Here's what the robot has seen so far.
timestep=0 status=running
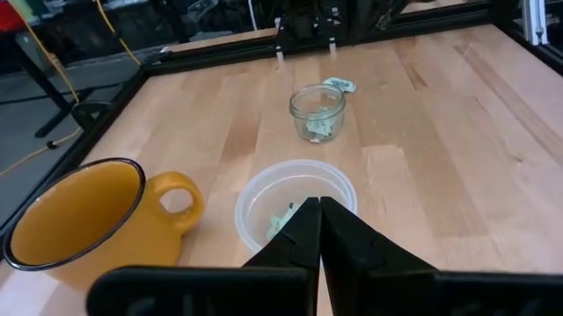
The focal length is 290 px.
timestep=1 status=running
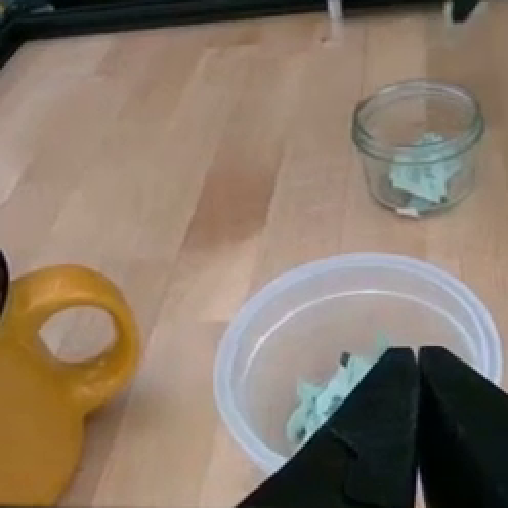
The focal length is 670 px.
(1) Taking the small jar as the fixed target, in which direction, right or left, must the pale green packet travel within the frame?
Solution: right
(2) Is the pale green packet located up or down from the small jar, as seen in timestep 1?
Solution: down
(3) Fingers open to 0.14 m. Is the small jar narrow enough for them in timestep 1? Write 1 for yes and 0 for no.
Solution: 1
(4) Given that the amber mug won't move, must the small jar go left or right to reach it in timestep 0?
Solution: left
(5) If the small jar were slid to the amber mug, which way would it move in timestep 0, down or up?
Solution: down
